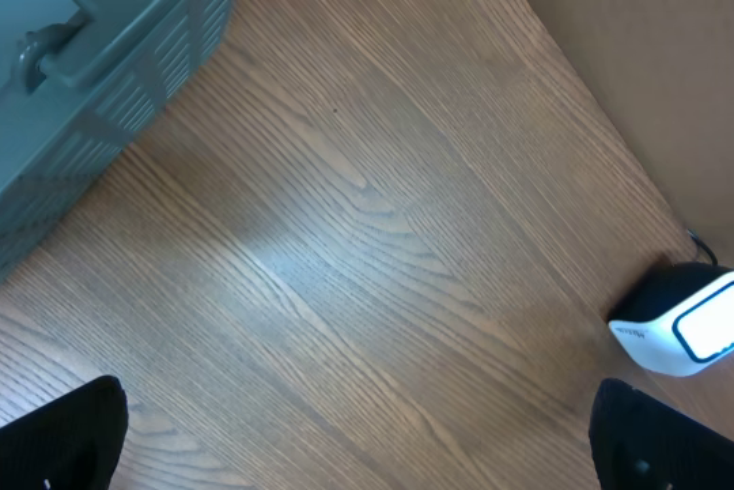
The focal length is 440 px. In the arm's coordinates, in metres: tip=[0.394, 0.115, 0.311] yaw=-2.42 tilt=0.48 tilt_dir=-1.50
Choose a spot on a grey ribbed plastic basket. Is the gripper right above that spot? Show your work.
Grey ribbed plastic basket: pixel (11, 172)
Spot straight below the gripper: (246, 254)
Error right in the image ≈ -0.099 m
Error up in the image ≈ 0.054 m
Image right, in the arm's axes = (cos(yaw), sin(yaw)) = (cos(-2.42), sin(-2.42)) = (-0.751, -0.661)
Image up, in the arm's axes = (-sin(yaw), cos(yaw)) = (0.661, -0.751)
Move = error right × image right + error up × image up = -0.099 × (-0.751, -0.661) + 0.054 × (0.661, -0.751) = (0.110, 0.025) m
New position = tip + move = (0.394, 0.115) + (0.110, 0.025) = (0.504, 0.140) m
Distance to move = √(0.110² + 0.025²) = 0.113 m
Lined up (within 0.02 m)? 0.113 ≥ 0.02, so no
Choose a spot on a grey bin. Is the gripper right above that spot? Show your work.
Grey bin: pixel (22, 134)
Spot straight below the gripper: (246, 254)
Error right in the image ≈ -0.094 m
Error up in the image ≈ 0.068 m
Image right, in the arm's axes = (cos(yaw), sin(yaw)) = (cos(-2.42), sin(-2.42)) = (-0.751, -0.661)
Image up, in the arm's axes = (-sin(yaw), cos(yaw)) = (0.661, -0.751)
Move = error right × image right + error up × image up = -0.094 × (-0.751, -0.661) + 0.068 × (0.661, -0.751) = (0.116, 0.011) m
New position = tip + move = (0.394, 0.115) + (0.116, 0.011) = (0.510, 0.126) m
Distance to move = √(0.116² + 0.011²) = 0.117 m
Lined up (within 0.02 m)? 0.117 ≥ 0.02, so no
